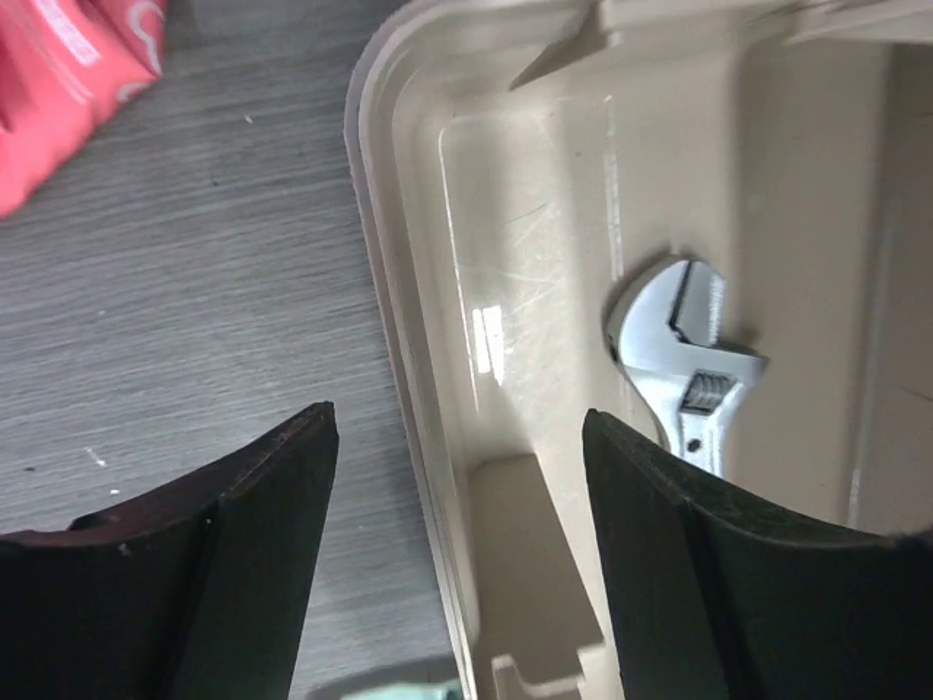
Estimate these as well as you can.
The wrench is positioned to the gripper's right.
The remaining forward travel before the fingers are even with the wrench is 56 millimeters.
